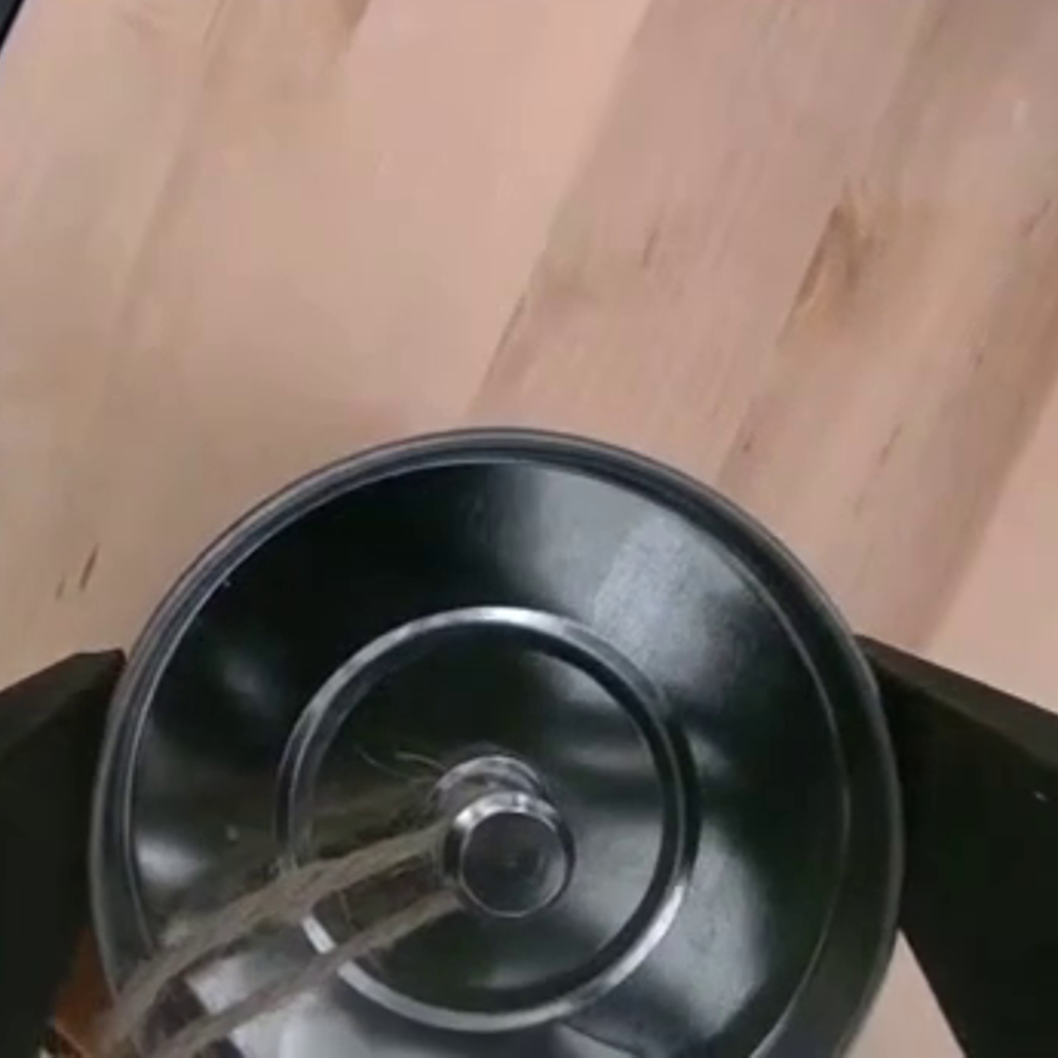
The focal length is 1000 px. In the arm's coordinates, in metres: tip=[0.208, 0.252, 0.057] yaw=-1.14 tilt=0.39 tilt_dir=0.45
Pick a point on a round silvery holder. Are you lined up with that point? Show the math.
Round silvery holder: at (492, 755)
Going straight down, the gripper lands at: (482, 683)
Error right in the image ~ 0.000 m
Error up in the image ~ -0.004 m
Image right, in the arm's axes = (cos(yaw), sin(yaw)) = (cos(-1.14), sin(-1.14)) = (0.418, -0.909)
Image up, in the arm's axes = (-sin(yaw), cos(yaw)) = (0.909, 0.418)
Move = error right * image right + error up * image up = 0.000 * (0.418, -0.909) + (-0.004) * (0.909, 0.418) = (-0.004, -0.002) m
New position = tip + move = (0.208, 0.252) + (-0.004, -0.002) = (0.204, 0.250) m
Length of the move = sqrt((-0.004)**2 + (-0.002)**2) = 0.004 m
Lined up (within 0.02 m)? 0.004 < 0.02, so yes
